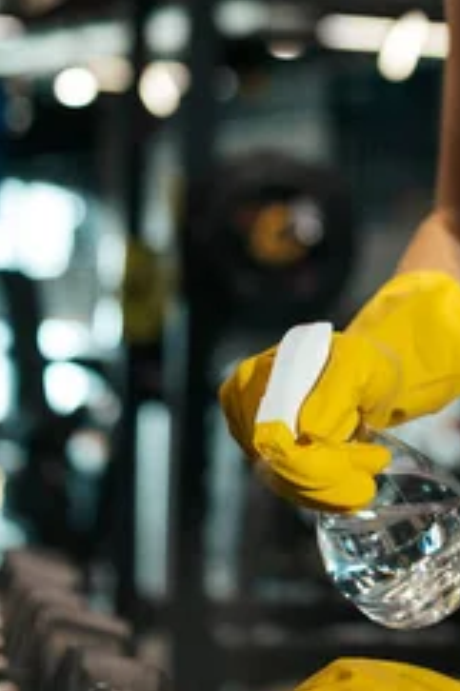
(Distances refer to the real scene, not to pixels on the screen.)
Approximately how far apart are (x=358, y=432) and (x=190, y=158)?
15.6 feet

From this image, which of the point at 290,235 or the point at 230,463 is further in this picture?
the point at 230,463

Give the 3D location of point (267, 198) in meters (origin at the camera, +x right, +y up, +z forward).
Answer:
(0.12, 0.46, 5.84)

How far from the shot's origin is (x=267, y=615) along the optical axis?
623 centimetres

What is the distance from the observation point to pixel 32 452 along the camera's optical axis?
8.28 meters

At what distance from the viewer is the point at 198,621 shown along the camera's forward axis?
577 cm

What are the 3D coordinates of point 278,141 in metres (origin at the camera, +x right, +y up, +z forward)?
(0.36, 1.54, 13.98)

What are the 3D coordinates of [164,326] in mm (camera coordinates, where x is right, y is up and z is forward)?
(-226, 65, 6435)

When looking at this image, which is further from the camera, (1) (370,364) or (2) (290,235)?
(2) (290,235)

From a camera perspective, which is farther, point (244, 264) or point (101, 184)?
point (101, 184)

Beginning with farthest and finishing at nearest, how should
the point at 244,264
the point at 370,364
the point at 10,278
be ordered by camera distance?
the point at 10,278 → the point at 244,264 → the point at 370,364

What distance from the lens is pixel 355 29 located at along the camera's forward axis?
11.3m

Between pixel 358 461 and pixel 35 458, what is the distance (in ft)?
23.7

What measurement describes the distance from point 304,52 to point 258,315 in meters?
1.35

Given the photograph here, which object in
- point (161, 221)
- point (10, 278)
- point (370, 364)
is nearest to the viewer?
point (370, 364)

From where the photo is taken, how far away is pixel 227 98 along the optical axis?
13891mm

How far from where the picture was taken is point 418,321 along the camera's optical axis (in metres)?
1.35

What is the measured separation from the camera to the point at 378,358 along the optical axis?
1.24 m

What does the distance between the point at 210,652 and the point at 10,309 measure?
298cm

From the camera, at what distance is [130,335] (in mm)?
6385

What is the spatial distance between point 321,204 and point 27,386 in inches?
110

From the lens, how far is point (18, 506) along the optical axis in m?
8.39

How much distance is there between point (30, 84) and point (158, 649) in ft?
23.0
